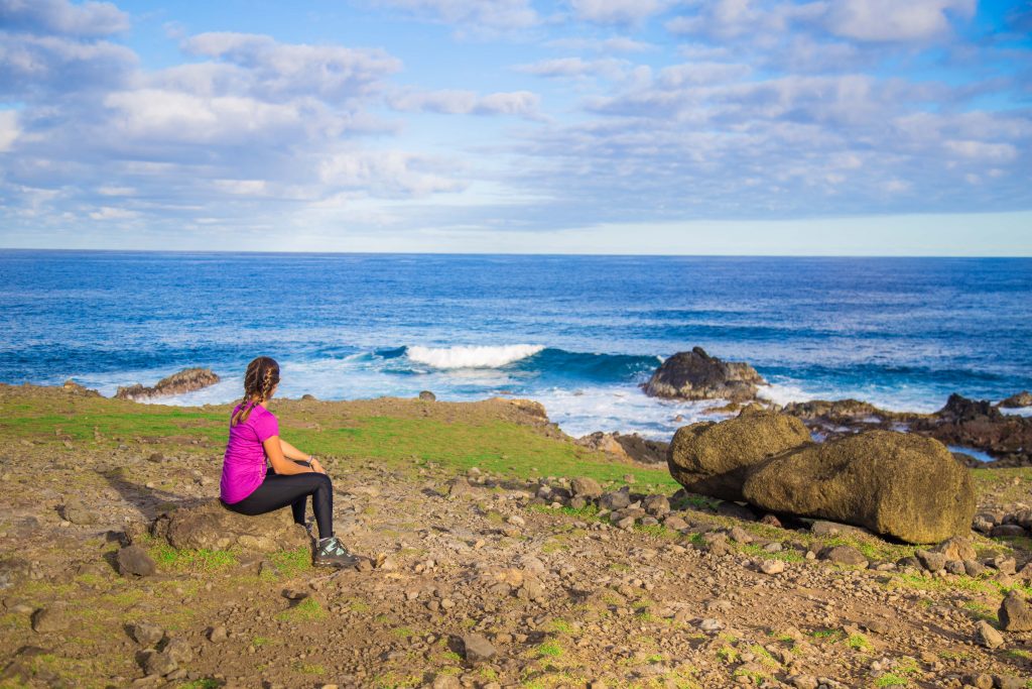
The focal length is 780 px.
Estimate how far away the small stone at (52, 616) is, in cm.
656.6
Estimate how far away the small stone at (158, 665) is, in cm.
611.7
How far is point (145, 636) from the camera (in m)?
6.617
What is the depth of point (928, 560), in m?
9.305
